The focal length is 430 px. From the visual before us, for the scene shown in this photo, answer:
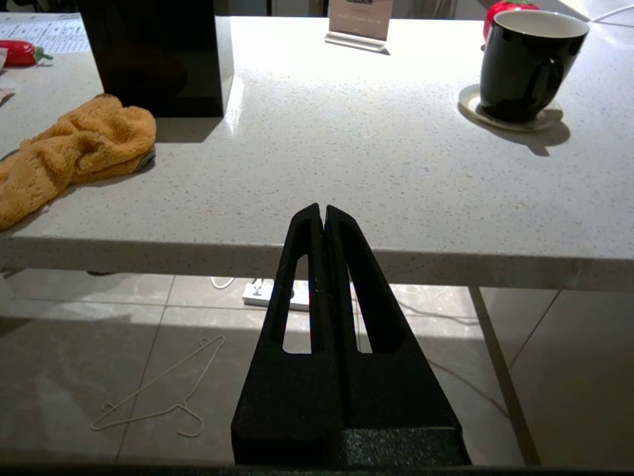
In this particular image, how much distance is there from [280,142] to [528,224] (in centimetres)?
24.9

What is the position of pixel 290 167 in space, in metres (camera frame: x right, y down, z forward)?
(-0.026, -0.070, 0.421)

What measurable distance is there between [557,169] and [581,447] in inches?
30.11

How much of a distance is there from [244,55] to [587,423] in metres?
0.971

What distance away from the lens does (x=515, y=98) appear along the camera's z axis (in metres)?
0.477

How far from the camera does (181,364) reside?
1229 millimetres

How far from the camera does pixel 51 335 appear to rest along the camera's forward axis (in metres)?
1.275

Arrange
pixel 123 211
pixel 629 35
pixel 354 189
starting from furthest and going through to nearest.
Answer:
pixel 629 35, pixel 354 189, pixel 123 211

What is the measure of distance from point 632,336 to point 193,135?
82.4 cm

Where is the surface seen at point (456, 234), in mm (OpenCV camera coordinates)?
(114, -4, 360)

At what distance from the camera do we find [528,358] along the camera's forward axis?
116.6cm

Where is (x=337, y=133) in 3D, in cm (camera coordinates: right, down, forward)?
(2.3, -11.6, 47.4)

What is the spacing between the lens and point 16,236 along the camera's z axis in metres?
0.329

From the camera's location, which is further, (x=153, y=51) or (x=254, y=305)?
(x=254, y=305)

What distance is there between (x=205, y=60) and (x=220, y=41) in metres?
0.027

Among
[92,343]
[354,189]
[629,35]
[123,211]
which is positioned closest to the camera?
[123,211]

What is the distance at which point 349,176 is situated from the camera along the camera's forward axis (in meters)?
0.414

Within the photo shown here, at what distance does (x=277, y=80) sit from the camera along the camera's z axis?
574 millimetres

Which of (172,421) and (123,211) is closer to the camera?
(123,211)

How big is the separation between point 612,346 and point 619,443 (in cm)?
17.4

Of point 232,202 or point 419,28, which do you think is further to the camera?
point 419,28

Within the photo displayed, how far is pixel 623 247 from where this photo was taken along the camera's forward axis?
35.9cm

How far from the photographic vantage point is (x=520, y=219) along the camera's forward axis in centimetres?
37.9
